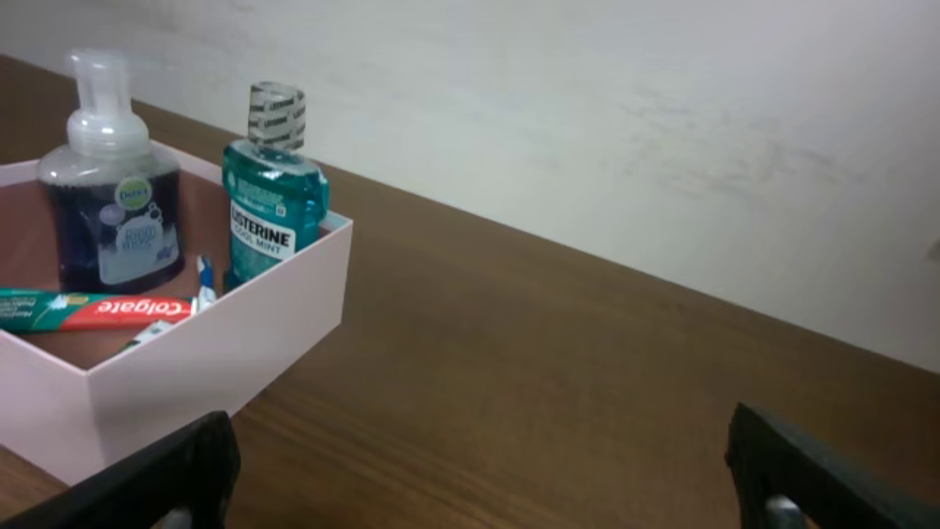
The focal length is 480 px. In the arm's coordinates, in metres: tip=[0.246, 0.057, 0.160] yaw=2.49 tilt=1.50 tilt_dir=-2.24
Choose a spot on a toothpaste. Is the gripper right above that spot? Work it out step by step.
Toothpaste: at (37, 310)
Spot straight below the gripper: below the image
Offset right in the image ≈ -0.243 m
Offset up in the image ≈ 0.178 m
Image right, in the arm's axes = (cos(yaw), sin(yaw)) = (cos(2.49), sin(2.49)) = (-0.795, 0.606)
Image up, in the arm's axes = (-sin(yaw), cos(yaw)) = (-0.606, -0.795)
Move = offset right × image right + offset up × image up = -0.243 × (-0.795, 0.606) + 0.178 × (-0.606, -0.795) = (0.085, -0.289) m
Goal = tip + move = (0.246, 0.057) + (0.085, -0.289) = (0.331, -0.232) m
Length of the move = √(0.085² + (-0.289)²) = 0.301 m
Lined up (within 0.02 m)? 0.301 ≥ 0.02, so no
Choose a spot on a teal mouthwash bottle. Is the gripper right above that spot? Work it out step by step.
Teal mouthwash bottle: at (275, 182)
Spot straight below the gripper: below the image
Offset right in the image ≈ -0.110 m
Offset up in the image ≈ 0.210 m
Image right, in the arm's axes = (cos(yaw), sin(yaw)) = (cos(2.49), sin(2.49)) = (-0.795, 0.606)
Image up, in the arm's axes = (-sin(yaw), cos(yaw)) = (-0.606, -0.795)
Move = offset right × image right + offset up × image up = -0.110 × (-0.795, 0.606) + 0.210 × (-0.606, -0.795) = (-0.040, -0.234) m
Goal = tip + move = (0.246, 0.057) + (-0.040, -0.234) = (0.206, -0.177) m
Length of the move = √((-0.040)² + (-0.234)²) = 0.237 m
Lined up (within 0.02 m)? 0.237 ≥ 0.02, so no
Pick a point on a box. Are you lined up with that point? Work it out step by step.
Box: at (93, 401)
Spot straight below the gripper: below the image
Offset right in the image ≈ -0.132 m
Offset up in the image ≈ 0.072 m
Image right, in the arm's axes = (cos(yaw), sin(yaw)) = (cos(2.49), sin(2.49)) = (-0.795, 0.606)
Image up, in the arm's axes = (-sin(yaw), cos(yaw)) = (-0.606, -0.795)
Move = offset right × image right + offset up × image up = -0.132 × (-0.795, 0.606) + 0.072 × (-0.606, -0.795) = (0.061, -0.137) m
Goal = tip + move = (0.246, 0.057) + (0.061, -0.137) = (0.307, -0.080) m
Length of the move = √(0.061² + (-0.137)²) = 0.150 m
Lined up (within 0.02 m)? 0.150 ≥ 0.02, so no
